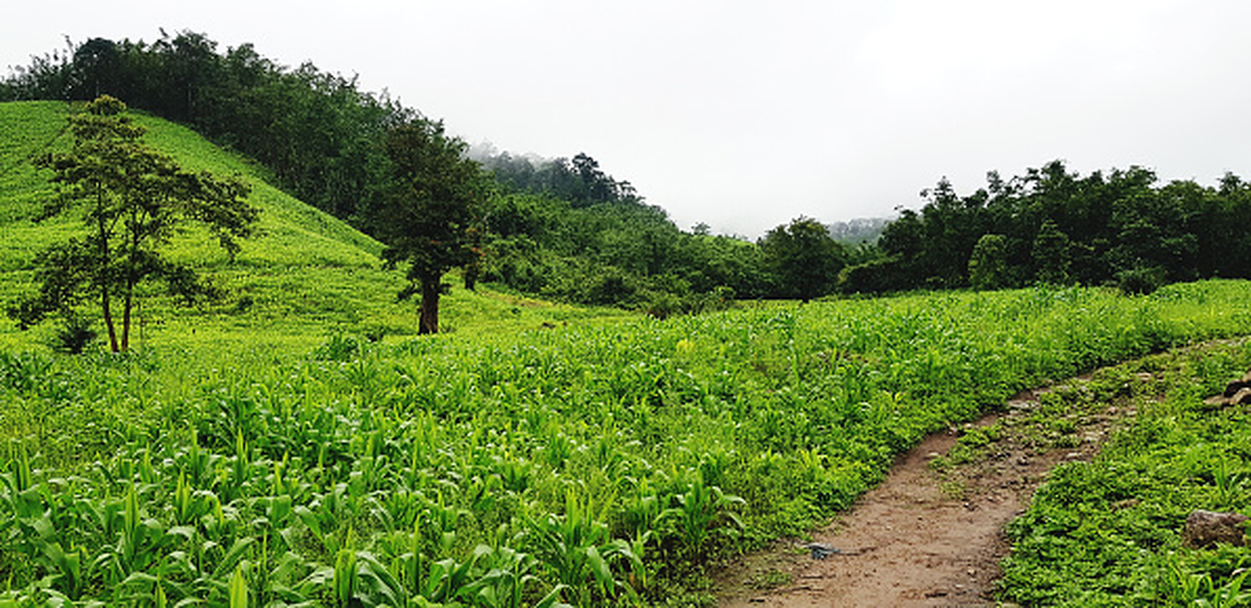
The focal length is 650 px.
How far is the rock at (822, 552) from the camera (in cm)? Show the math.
Edges: (807, 549), (840, 549)
Real size ≈ 28.3 cm
Size in the image = 840 − 807 = 33 px
Depth = focal length × real size / size in the image = 650 × 28.3 / 33 = 557.4 cm
